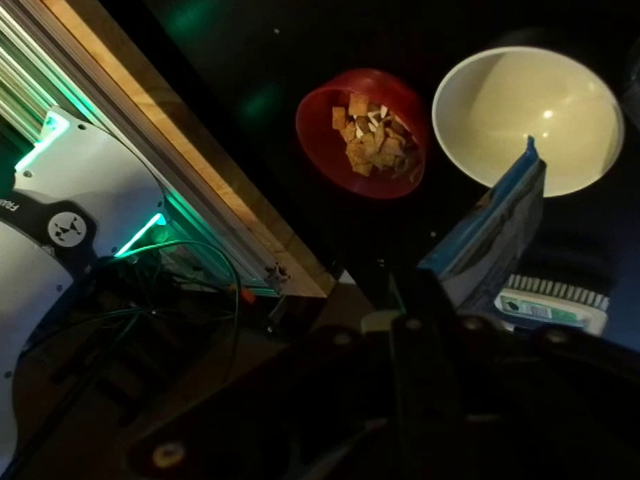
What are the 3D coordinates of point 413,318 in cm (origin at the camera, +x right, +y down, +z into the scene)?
(2.4, 2.0, 12.9)

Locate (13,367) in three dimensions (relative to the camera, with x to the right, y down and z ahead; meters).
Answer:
(-0.323, 0.135, 0.545)

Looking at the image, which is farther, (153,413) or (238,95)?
(153,413)

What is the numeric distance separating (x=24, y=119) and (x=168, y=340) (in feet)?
5.318

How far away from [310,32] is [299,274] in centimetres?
36.0

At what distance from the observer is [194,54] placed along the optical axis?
0.519 meters

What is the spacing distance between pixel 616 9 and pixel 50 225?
0.529 m

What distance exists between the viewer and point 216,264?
0.734 meters

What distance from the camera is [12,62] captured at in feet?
1.872

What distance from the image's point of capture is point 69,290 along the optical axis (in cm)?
58.5

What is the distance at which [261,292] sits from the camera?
726mm

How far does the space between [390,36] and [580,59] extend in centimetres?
15.6

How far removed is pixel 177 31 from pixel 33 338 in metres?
0.380

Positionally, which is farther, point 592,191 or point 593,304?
point 593,304

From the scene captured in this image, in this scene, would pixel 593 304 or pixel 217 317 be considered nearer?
pixel 593 304

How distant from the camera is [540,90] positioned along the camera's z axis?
1.135ft

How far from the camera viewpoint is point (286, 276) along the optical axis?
2.366 feet

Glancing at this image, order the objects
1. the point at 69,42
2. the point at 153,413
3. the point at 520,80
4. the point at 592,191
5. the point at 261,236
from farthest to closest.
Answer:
the point at 153,413
the point at 261,236
the point at 69,42
the point at 592,191
the point at 520,80

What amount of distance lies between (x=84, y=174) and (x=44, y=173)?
0.132ft

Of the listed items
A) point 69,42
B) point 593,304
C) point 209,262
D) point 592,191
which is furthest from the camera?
point 209,262

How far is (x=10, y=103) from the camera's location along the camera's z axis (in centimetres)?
66.3

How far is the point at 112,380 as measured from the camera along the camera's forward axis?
207.3 cm

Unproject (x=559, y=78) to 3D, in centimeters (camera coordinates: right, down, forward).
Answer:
(15.5, -10.5, 33.2)
